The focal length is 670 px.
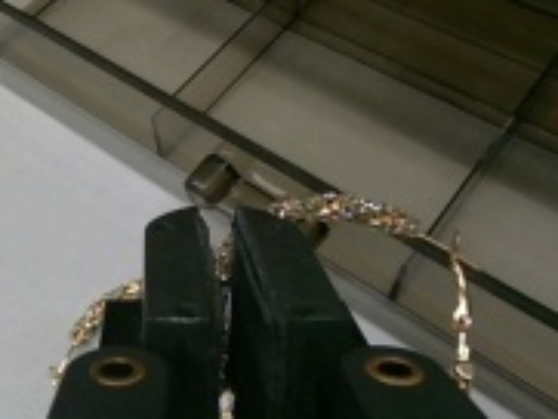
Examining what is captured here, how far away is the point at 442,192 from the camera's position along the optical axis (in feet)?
0.596

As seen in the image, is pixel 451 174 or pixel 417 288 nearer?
pixel 417 288

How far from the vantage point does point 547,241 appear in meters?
0.174

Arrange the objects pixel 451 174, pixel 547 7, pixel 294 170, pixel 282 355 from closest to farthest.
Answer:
1. pixel 282 355
2. pixel 294 170
3. pixel 547 7
4. pixel 451 174

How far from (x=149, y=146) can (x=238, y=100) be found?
31 mm

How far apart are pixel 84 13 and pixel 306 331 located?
0.577ft

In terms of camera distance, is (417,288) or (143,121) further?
(143,121)

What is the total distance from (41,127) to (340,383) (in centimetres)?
14.8

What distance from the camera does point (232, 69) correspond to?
0.635ft

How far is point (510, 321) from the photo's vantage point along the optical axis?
0.138 metres

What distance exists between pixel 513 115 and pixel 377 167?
0.034 m

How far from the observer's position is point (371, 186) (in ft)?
0.594

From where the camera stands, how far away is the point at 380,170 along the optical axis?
0.184 m

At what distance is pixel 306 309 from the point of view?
0.247 ft

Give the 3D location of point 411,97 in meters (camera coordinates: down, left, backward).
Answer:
(-0.032, -0.036, -0.199)

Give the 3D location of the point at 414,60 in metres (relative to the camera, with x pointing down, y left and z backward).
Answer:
(-0.043, -0.037, -0.201)

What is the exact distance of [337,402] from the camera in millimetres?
69

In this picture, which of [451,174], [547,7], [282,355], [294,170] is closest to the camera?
[282,355]

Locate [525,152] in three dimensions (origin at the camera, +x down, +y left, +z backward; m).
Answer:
(-0.015, -0.063, -0.189)

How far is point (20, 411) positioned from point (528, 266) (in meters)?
0.123

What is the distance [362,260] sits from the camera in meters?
0.155

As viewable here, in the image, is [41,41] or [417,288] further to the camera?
[41,41]

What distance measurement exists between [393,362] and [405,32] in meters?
0.149
